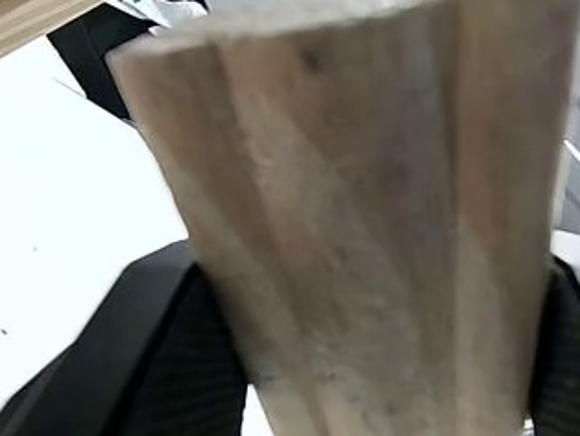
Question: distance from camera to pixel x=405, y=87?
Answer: The depth is 58 millimetres.

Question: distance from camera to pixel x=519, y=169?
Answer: The depth is 61 millimetres.

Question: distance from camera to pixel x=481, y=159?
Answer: The depth is 61 millimetres.

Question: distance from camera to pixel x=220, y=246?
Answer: The depth is 74 millimetres.

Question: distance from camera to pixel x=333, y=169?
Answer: The depth is 64 millimetres.

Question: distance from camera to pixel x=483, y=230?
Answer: The depth is 65 millimetres.

